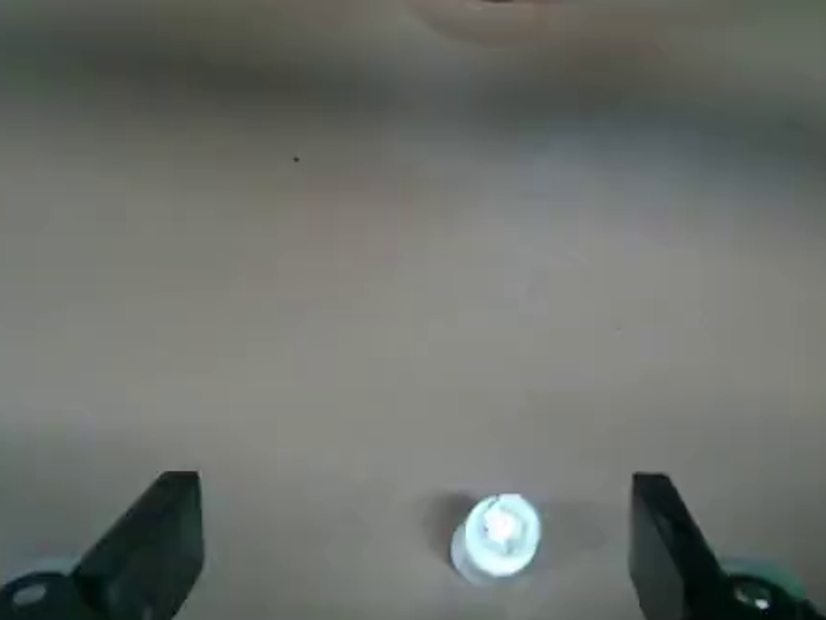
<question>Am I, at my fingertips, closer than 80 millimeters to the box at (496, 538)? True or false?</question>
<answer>False</answer>
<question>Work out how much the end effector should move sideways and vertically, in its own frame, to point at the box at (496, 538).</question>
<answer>Right: 21 millimeters; down: 98 millimeters</answer>
